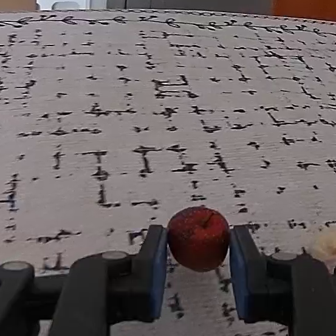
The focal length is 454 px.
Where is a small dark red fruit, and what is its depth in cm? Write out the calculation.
Position in the image: (198, 238)
Endpoints: (198, 206), (198, 272)
Size in the image = 272 − 206 = 66 px
True size ≈ 2.2 cm
Depth = focal length × true size ÷ size in the image = 454 × 2.2 ÷ 66 = 15.1 cm
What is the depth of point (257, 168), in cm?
24.6
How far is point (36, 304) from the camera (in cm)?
8.7
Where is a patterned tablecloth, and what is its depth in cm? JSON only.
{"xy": [145, 101], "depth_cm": 29.2}
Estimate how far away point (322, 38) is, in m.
0.44
